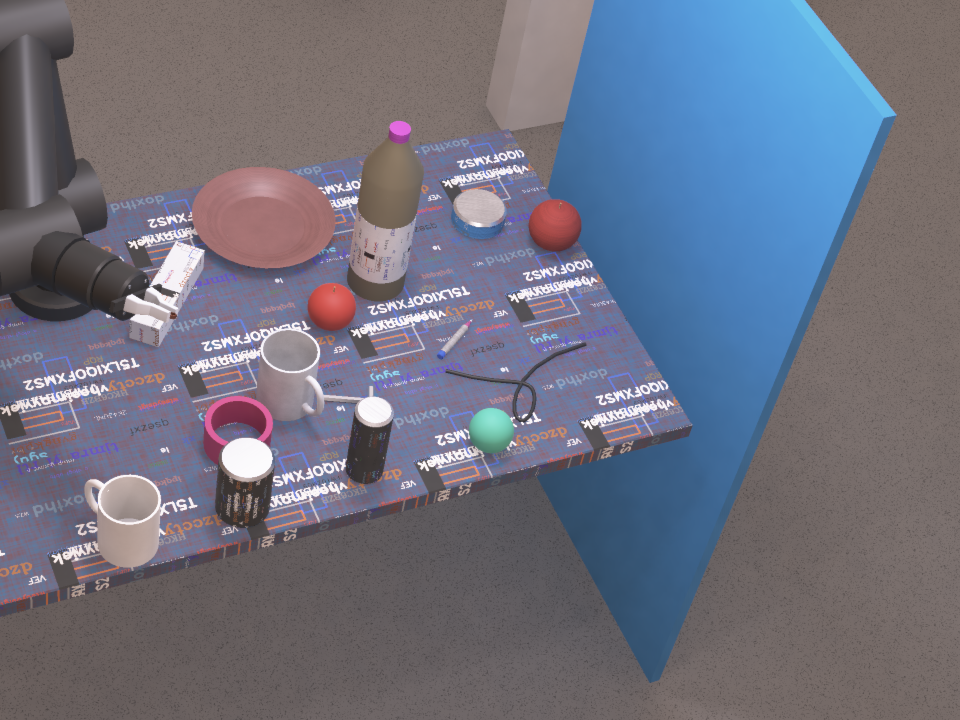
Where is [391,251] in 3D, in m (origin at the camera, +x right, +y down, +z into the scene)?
(-0.130, -0.159, 2.777)

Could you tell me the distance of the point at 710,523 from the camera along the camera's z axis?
305.0 centimetres

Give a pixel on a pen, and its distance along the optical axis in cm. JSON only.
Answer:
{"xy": [453, 340], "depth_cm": 281.1}

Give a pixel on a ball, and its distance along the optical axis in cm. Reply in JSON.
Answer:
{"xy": [491, 430], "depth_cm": 264.8}

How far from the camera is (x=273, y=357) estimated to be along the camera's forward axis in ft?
8.800

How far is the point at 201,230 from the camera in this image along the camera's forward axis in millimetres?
2868

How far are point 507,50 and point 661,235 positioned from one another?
130.9 cm

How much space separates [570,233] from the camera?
9.632 feet

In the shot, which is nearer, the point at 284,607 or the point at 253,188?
the point at 253,188

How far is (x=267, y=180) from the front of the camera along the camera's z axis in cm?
296.9

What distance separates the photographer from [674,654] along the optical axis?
3441 mm

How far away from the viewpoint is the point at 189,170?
13.366 feet

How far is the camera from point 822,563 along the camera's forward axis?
3632 millimetres

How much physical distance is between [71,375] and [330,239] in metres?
0.462

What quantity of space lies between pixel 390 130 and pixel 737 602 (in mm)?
1328

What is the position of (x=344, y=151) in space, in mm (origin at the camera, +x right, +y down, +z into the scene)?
(-300, -462, 4188)

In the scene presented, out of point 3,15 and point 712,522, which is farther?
point 712,522

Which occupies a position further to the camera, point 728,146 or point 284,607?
point 284,607

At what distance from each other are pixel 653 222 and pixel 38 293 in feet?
3.161
